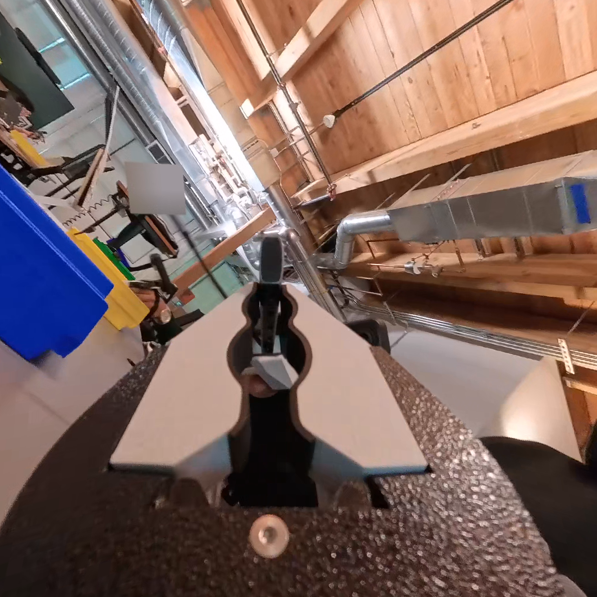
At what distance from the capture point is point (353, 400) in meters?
0.08

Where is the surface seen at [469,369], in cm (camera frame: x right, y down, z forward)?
(161.0, 70.2, 314.3)

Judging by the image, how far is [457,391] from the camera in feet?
9.79

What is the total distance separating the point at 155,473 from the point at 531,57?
9.707ft

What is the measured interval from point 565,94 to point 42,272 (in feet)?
8.66

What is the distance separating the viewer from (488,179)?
2124 mm

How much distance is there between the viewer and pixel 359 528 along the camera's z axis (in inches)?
1.95

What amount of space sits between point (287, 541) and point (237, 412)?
0.03 meters

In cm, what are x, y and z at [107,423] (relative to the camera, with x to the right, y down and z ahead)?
(-4.4, 2.9, 6.7)

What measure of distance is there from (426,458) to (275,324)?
85 millimetres

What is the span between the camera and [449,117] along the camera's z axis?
273.7cm

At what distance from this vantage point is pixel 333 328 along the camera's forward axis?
0.346ft

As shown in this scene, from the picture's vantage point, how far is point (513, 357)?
3054 millimetres

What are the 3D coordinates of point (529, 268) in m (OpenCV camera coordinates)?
(1.905, -0.233, 2.859)

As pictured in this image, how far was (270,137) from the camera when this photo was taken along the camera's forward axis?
174.39 inches

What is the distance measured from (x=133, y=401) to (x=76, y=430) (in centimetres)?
1.3

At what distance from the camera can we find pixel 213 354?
90 mm
